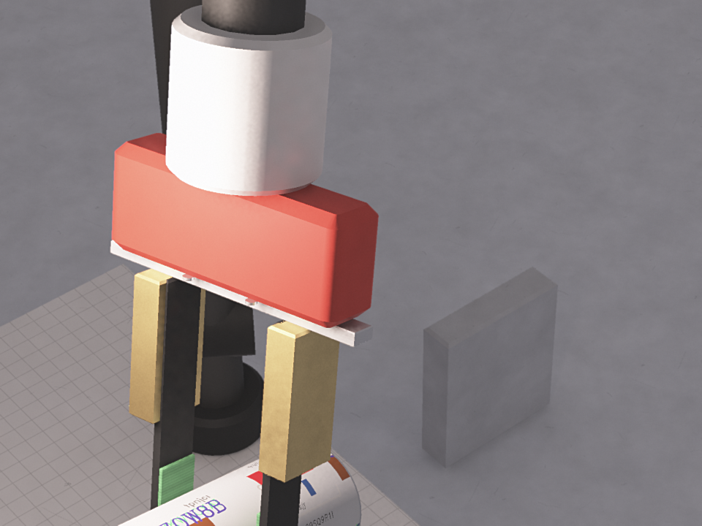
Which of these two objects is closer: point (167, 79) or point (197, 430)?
point (167, 79)

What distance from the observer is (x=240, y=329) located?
1.389 metres

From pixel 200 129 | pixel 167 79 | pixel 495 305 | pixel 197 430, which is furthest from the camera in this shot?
pixel 495 305

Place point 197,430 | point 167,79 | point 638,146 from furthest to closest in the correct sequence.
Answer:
1. point 638,146
2. point 197,430
3. point 167,79

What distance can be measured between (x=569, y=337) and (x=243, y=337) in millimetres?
1447

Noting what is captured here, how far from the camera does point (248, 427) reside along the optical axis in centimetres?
144.4

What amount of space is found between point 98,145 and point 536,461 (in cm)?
88.1

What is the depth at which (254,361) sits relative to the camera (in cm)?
276.5

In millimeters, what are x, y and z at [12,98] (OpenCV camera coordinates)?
(-511, -248, 3204)

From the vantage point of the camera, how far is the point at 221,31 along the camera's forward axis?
804mm

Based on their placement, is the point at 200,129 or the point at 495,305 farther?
the point at 495,305

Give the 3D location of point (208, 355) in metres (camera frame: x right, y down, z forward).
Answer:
(-0.094, 0.061, 1.401)

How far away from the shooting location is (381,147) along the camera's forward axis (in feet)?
10.185

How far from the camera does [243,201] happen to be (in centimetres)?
82.7

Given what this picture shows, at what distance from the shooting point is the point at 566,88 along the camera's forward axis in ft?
10.527

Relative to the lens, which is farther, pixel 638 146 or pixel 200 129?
pixel 638 146

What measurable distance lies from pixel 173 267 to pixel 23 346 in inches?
27.42

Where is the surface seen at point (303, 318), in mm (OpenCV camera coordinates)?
(-19, 22, 827)

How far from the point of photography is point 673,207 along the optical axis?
299.3 centimetres

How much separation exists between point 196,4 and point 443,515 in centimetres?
146.4

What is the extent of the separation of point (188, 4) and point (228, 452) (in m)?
0.385

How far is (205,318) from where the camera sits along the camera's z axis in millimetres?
1381

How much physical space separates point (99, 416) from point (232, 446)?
10.4 centimetres
